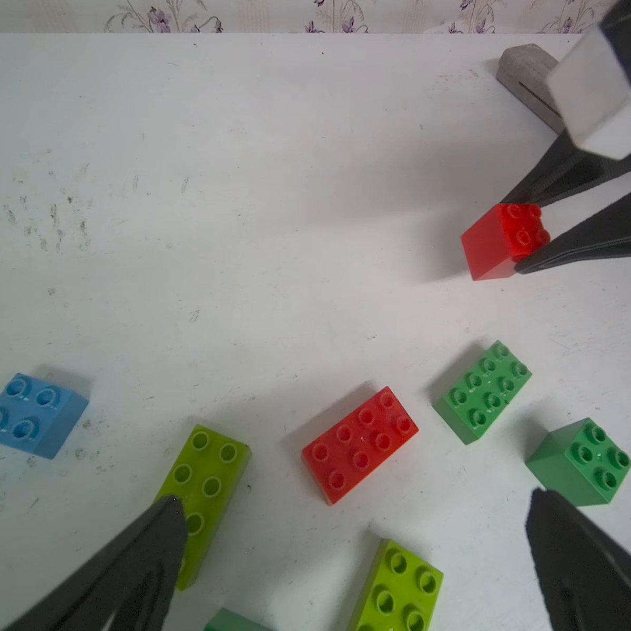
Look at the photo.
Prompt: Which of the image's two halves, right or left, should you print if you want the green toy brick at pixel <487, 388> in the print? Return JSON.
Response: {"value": "right"}

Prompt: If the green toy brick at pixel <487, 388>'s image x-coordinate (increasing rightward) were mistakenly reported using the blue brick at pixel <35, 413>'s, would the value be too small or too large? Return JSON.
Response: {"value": "too small"}

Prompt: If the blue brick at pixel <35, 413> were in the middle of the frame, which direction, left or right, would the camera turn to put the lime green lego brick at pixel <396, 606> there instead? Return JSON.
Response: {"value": "right"}

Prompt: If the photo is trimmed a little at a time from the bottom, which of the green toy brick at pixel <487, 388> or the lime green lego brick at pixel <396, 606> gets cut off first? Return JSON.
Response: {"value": "the lime green lego brick"}

